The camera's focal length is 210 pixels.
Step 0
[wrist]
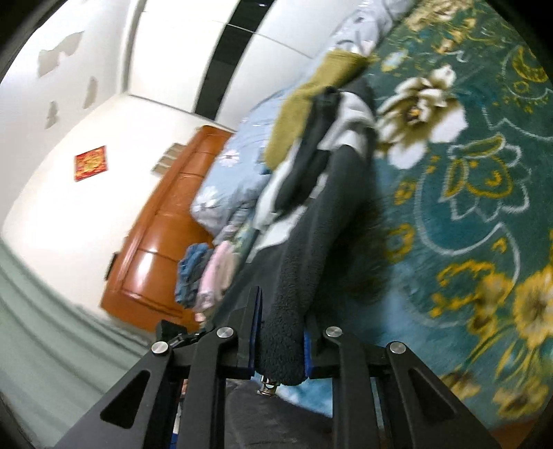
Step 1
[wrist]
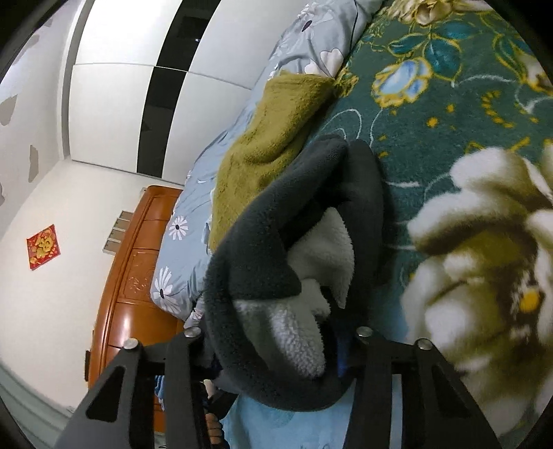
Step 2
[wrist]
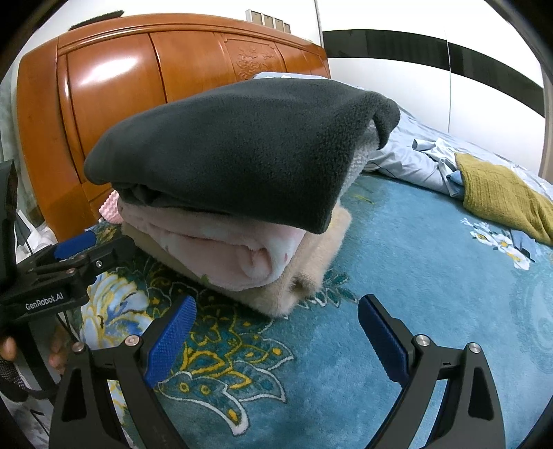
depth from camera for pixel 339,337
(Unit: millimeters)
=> 175 mm
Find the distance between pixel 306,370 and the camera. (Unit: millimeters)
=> 153 mm
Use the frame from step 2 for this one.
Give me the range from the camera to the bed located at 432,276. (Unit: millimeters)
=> 214 mm
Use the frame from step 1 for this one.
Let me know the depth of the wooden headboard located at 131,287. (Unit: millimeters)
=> 1012 mm
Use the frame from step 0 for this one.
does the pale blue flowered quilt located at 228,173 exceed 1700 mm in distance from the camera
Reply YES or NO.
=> NO
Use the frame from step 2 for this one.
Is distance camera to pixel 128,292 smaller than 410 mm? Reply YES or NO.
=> YES
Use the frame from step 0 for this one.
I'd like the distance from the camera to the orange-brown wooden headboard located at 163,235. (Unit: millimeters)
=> 1155 mm
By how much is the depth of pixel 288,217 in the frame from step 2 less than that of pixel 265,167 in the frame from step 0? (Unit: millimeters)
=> 607 mm
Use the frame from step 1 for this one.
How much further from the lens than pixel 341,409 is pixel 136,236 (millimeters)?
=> 1121 mm
